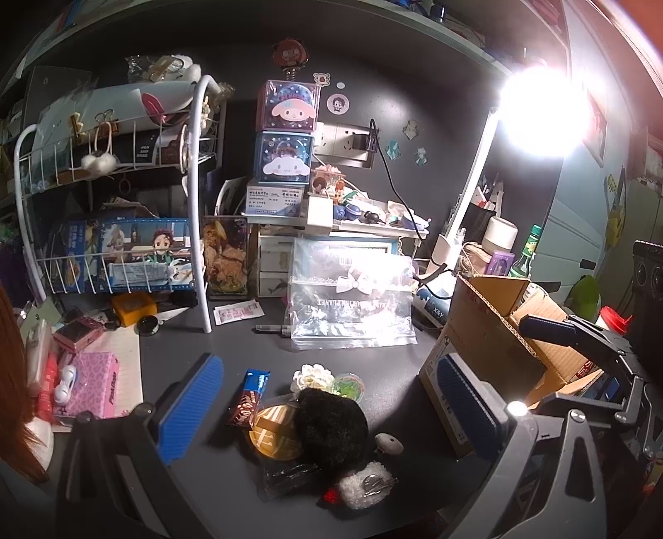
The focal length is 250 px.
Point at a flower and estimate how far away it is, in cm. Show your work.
Position in the image: (316, 377)
Opposite edges: (292, 379), (333, 375)
Apparent size = sqrt((333 - 292)^2 + (379 - 375)^2) = 41 px
Physical size ≈ 5.1 cm
Depth = focal length * physical size / apparent size = 250 * 5.1 / 41 = 31.1 cm
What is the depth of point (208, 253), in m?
0.395
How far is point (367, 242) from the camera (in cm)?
44.7
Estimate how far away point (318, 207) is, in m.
0.387
